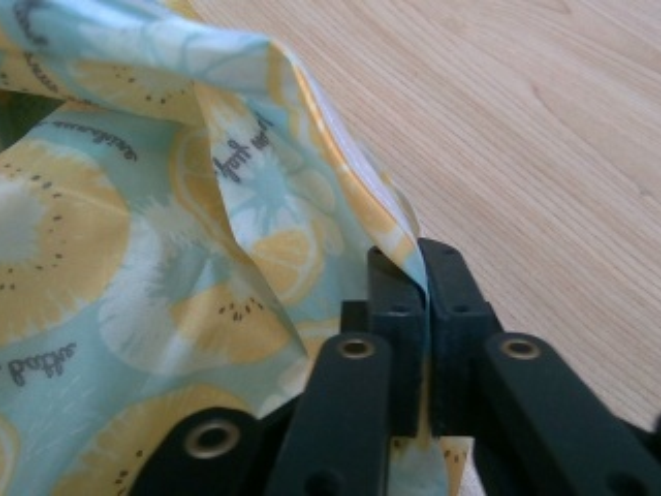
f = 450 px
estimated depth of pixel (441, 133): 0.162 metres
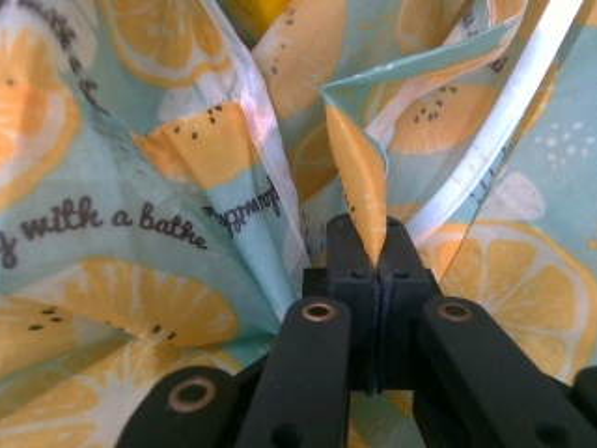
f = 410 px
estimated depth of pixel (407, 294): 0.077 metres
